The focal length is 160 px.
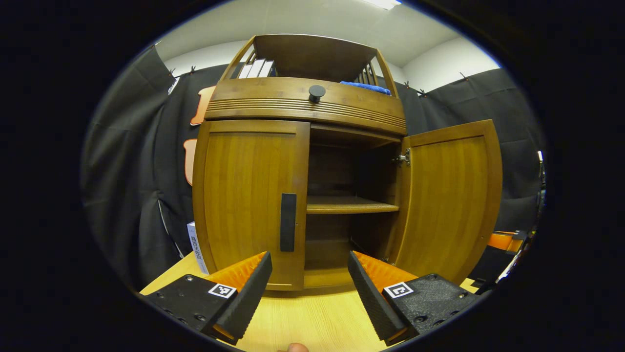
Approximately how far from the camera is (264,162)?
33.1 cm

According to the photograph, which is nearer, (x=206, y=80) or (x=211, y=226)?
(x=211, y=226)

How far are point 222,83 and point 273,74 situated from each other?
0.225m

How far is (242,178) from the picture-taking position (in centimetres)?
32.1

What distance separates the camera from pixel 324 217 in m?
0.714

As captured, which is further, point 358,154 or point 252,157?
point 358,154

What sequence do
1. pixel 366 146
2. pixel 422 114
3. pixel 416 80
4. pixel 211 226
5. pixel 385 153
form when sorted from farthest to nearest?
pixel 416 80 → pixel 422 114 → pixel 366 146 → pixel 385 153 → pixel 211 226

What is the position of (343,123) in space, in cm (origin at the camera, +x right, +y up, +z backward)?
(7.8, 15.1, -35.8)

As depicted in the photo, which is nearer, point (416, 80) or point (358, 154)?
point (358, 154)

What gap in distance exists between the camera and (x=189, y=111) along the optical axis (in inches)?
25.76

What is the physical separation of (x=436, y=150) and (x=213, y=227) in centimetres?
55.9

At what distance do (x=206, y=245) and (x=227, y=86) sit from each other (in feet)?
1.587

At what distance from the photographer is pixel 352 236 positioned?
2.332 feet

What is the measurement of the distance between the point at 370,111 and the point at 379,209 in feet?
0.981

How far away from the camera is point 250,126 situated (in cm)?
32.2

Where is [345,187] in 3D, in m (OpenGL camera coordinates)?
(0.157, -0.057, -0.727)

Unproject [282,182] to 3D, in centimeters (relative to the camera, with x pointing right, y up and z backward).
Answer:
(-6.4, -1.3, -33.8)

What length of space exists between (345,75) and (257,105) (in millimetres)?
727

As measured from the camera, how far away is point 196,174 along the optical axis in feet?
0.957

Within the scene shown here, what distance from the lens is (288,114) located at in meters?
0.334

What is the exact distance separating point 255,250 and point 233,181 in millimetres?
196

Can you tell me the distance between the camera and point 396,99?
0.384 metres

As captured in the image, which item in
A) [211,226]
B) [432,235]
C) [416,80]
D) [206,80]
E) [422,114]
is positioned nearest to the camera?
[432,235]
